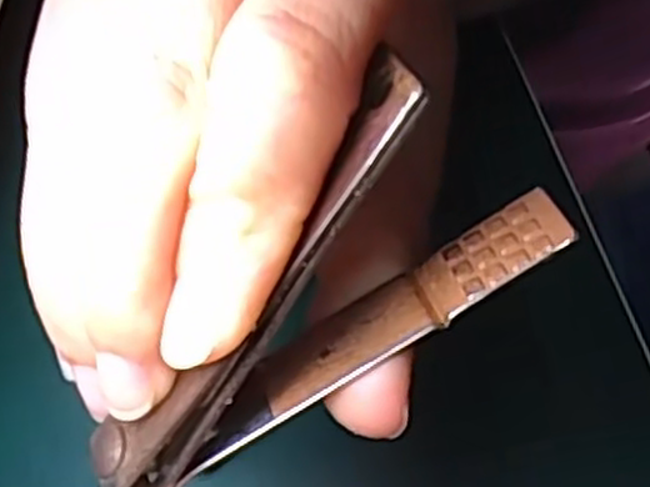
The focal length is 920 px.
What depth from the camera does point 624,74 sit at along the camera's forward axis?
25.43 inches

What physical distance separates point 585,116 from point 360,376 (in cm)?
56.9

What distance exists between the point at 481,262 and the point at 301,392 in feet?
0.11

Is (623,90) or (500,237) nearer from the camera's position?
(500,237)

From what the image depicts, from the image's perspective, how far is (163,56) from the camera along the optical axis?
116mm

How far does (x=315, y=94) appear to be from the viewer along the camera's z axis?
4.37 inches

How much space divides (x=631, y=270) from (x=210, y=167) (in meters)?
0.36

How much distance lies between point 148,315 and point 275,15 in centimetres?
4.2

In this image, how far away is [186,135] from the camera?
0.12 meters

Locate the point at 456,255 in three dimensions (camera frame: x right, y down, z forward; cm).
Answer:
(2.0, 0.2, 13.9)

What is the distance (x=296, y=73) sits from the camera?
0.11 metres

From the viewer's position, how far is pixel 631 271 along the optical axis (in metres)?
0.43

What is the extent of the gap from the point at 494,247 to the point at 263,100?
45 mm

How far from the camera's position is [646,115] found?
2.215 feet

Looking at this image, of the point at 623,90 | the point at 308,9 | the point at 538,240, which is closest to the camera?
the point at 308,9

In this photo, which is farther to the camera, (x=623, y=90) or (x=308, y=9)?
(x=623, y=90)

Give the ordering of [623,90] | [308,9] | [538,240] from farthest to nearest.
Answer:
[623,90] → [538,240] → [308,9]

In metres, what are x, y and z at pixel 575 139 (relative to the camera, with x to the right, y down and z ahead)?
(0.185, -0.077, 0.673)

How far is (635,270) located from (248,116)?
35.8 centimetres

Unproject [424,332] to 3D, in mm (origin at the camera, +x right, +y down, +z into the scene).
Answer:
(15, 13, 135)

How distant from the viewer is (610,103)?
0.66 meters

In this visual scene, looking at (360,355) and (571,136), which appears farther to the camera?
(571,136)

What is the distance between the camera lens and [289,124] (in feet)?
0.36
